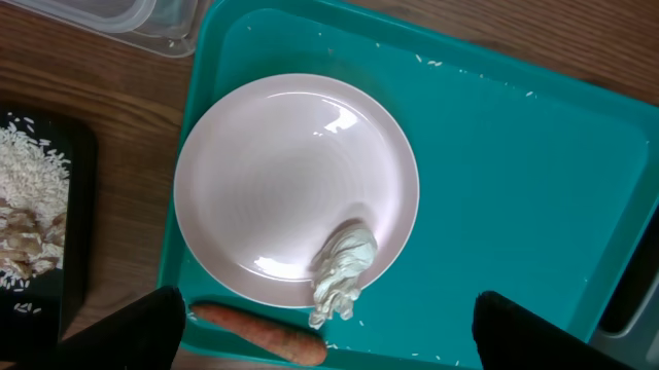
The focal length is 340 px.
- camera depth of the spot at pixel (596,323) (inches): 12.9
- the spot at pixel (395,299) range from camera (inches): 12.3
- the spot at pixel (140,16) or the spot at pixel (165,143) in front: spot at pixel (140,16)
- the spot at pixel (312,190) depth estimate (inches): 10.7
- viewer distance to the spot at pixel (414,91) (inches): 10.5
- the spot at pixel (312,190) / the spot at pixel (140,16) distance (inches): 6.5
